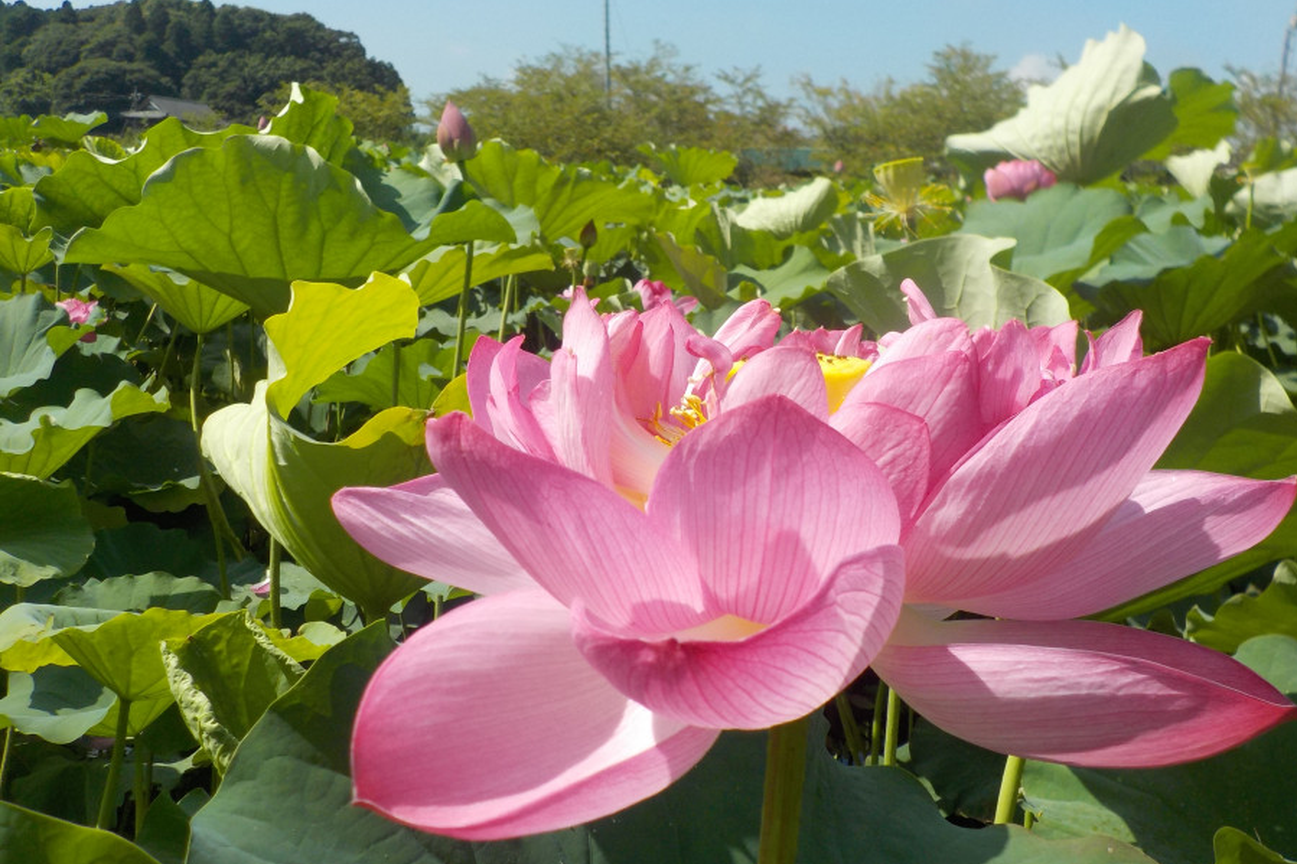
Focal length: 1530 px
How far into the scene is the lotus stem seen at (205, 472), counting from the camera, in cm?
~146.0 cm
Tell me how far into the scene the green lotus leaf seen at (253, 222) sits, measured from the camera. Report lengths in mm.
~1458 mm
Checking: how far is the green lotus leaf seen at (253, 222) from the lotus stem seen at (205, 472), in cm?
~24.3 cm
